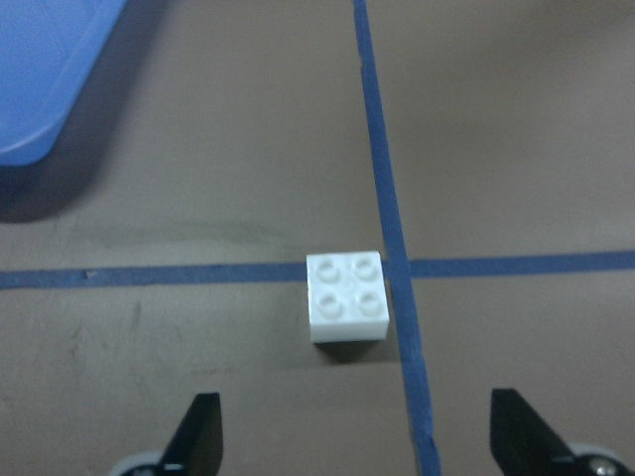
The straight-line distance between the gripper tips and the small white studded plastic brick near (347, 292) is 0.045 m.
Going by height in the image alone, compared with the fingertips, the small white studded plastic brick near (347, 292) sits higher.
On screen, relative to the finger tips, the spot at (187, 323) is higher.
